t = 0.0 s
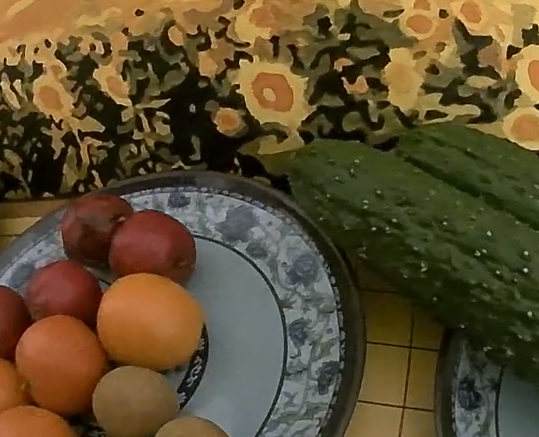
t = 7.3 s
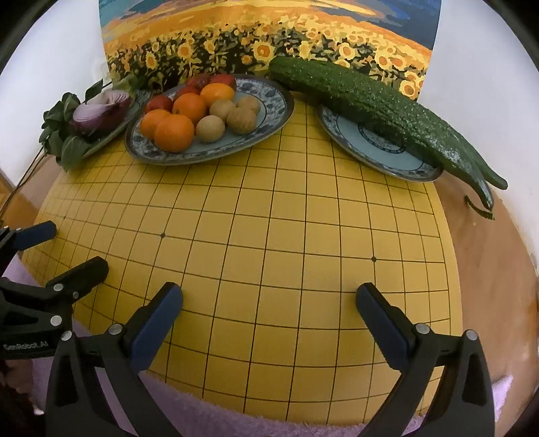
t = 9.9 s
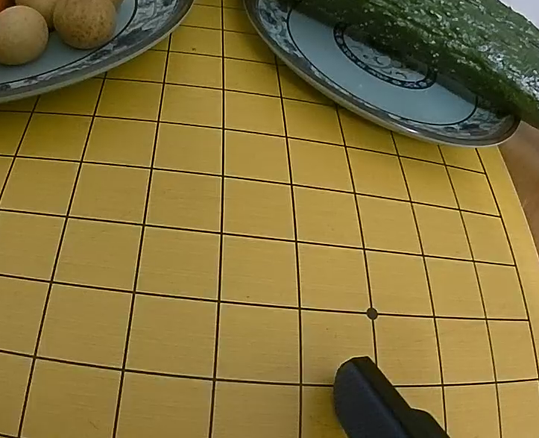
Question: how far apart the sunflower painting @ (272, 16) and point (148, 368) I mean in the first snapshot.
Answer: 13.4 cm

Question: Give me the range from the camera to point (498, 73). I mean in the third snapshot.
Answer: 17.3 cm

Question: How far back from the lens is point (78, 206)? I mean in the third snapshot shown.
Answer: 13.2 cm

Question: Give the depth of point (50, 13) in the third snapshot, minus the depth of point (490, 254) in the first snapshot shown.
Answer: 4.1 cm

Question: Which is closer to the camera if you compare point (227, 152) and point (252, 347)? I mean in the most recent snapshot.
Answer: point (252, 347)

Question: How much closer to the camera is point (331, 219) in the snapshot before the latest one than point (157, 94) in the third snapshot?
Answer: 3.2 cm

